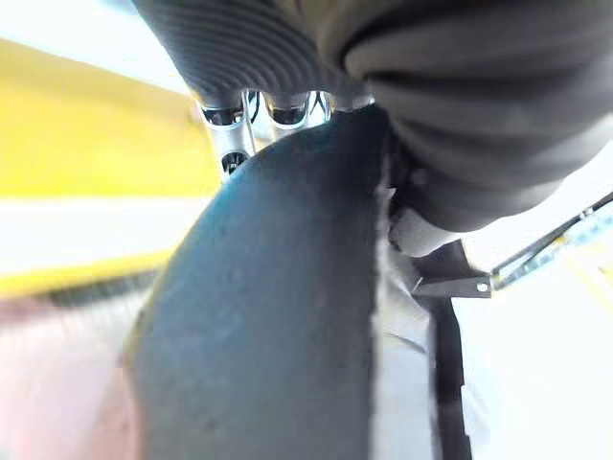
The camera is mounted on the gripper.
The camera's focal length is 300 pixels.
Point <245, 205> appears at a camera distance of 9.3 cm.
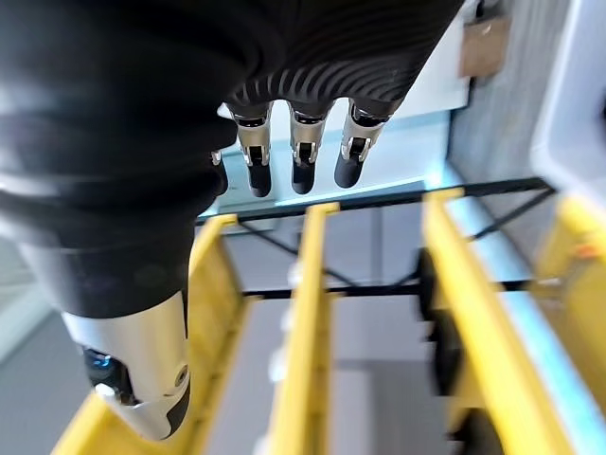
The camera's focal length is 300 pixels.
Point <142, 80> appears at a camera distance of 4.5 cm.
